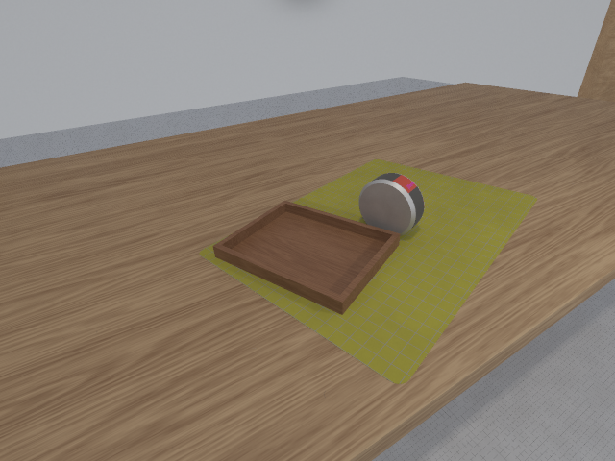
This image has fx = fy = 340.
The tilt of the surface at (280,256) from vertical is 90°.
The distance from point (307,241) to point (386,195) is 12 cm.
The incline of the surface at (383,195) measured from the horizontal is 90°.
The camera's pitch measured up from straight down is 58°.
